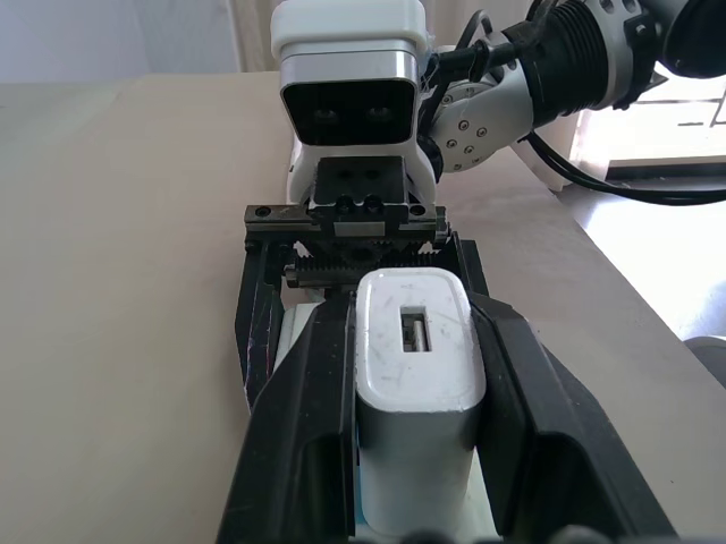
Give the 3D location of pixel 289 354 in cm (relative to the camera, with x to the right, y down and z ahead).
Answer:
(-1.3, 1.4, 7.7)

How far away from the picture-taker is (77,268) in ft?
0.809

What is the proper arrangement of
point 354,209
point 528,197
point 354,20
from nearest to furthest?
point 354,20, point 354,209, point 528,197

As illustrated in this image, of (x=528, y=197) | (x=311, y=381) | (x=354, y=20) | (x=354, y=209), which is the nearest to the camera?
(x=311, y=381)

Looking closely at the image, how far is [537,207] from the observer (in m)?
0.290

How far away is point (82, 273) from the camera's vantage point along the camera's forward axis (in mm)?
242

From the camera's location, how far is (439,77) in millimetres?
152

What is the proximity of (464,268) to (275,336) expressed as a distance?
0.071 metres

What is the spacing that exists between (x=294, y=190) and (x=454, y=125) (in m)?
0.094

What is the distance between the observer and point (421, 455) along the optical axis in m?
0.076

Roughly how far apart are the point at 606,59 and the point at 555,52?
0.082 feet

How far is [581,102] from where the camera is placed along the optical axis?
0.774ft

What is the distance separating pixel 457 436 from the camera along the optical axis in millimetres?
73

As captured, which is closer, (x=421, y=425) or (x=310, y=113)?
(x=421, y=425)

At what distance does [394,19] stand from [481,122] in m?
0.125

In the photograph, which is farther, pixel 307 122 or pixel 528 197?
pixel 528 197

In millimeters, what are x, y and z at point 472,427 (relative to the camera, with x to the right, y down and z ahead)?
(18, 25, 73)

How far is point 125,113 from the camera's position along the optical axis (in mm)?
472

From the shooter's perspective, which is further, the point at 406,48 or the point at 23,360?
the point at 23,360

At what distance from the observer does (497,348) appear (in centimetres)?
7.4

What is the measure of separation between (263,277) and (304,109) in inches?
2.31

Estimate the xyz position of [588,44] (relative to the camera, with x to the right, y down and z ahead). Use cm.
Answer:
(11.0, -11.3, 21.7)
